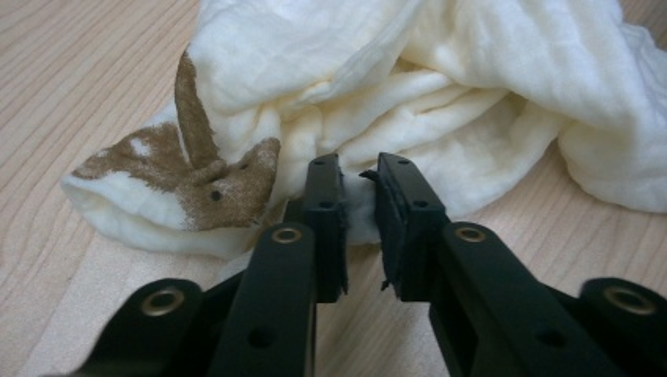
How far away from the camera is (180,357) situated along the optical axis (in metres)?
0.050

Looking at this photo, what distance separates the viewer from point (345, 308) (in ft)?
0.341

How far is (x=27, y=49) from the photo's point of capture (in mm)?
127

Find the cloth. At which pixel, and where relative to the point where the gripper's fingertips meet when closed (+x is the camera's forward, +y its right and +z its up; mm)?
(472, 95), offset (-14, 30, 34)

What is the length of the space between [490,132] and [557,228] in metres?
0.041

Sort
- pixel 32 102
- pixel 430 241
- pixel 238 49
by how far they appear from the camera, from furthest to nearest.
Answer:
pixel 32 102, pixel 238 49, pixel 430 241

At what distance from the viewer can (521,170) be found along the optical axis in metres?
0.109

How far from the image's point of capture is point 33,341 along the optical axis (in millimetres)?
100

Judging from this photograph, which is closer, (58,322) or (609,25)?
(609,25)

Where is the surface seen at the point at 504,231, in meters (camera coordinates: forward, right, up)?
(0.111, 0.056, -0.014)

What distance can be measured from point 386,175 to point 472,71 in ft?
0.119

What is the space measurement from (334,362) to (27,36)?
16.2 cm

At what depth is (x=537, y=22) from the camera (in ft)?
0.305

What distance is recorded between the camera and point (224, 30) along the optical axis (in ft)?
0.318

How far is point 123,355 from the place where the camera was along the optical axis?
0.157 ft

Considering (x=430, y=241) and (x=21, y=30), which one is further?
(x=21, y=30)

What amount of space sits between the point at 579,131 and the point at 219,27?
103mm

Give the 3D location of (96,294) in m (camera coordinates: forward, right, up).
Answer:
(0.104, -0.072, -0.033)
